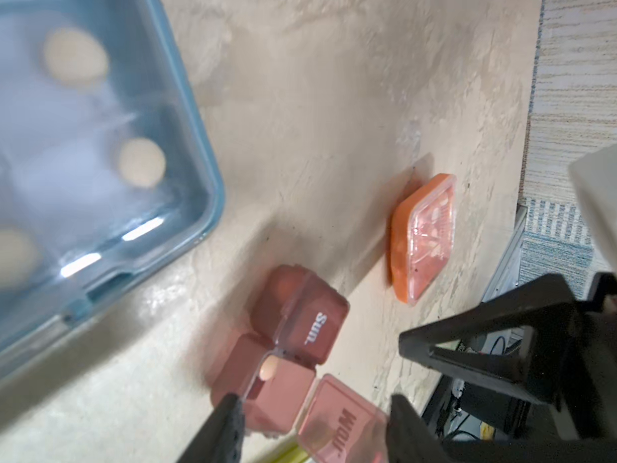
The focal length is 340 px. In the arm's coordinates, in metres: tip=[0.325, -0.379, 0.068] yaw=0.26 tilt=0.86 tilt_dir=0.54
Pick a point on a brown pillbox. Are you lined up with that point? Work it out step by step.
Brown pillbox: at (295, 326)
Where the gripper would land if lowered straight down: (250, 363)
Error right in the image: about 0.017 m
Error up in the image: about 0.007 m
Image right, in the arm's axes = (cos(yaw), sin(yaw)) = (cos(0.26), sin(0.26)) = (0.966, 0.257)
Image up, in the arm's axes = (-sin(yaw), cos(yaw)) = (-0.257, 0.966)
Move = error right * image right + error up * image up = 0.017 * (0.966, 0.257) + 0.007 * (-0.257, 0.966) = (0.015, 0.011) m
Target = tip + move = (0.325, -0.379) + (0.015, 0.011) = (0.340, -0.368) m
Distance to move = sqrt(0.015^2 + 0.011^2) = 0.019 m
Lined up (within 0.02 m)? 0.019 < 0.02, so yes
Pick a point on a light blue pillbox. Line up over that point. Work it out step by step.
Light blue pillbox: at (8, 137)
Where the gripper would land if lowered straight down: (250, 363)
Error right in the image: about -0.049 m
Error up in the image: about 0.071 m
Image right, in the arm's axes = (cos(yaw), sin(yaw)) = (cos(0.26), sin(0.26)) = (0.966, 0.257)
Image up, in the arm's axes = (-sin(yaw), cos(yaw)) = (-0.257, 0.966)
Move = error right * image right + error up * image up = -0.049 * (0.966, 0.257) + 0.071 * (-0.257, 0.966) = (-0.066, 0.056) m
Target = tip + move = (0.325, -0.379) + (-0.066, 0.056) = (0.259, -0.323) m
Distance to move = sqrt((-0.066)^2 + 0.056^2) = 0.087 m
Lined up before the move (within 0.02 m)? 0.087 >= 0.02, so no
